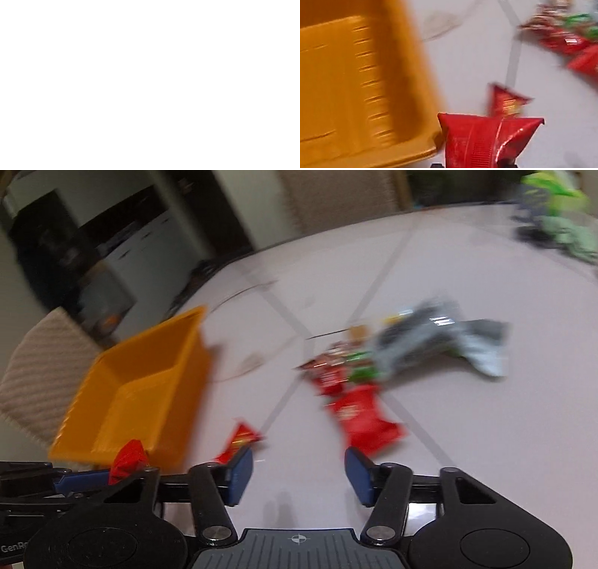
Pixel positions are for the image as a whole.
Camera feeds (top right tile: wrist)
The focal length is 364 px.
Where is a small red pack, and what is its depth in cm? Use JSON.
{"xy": [508, 101], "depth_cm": 26.9}
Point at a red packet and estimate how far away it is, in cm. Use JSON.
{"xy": [480, 161], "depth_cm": 14.1}
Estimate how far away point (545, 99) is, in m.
0.298
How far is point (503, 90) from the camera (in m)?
0.273
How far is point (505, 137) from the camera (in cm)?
14.7
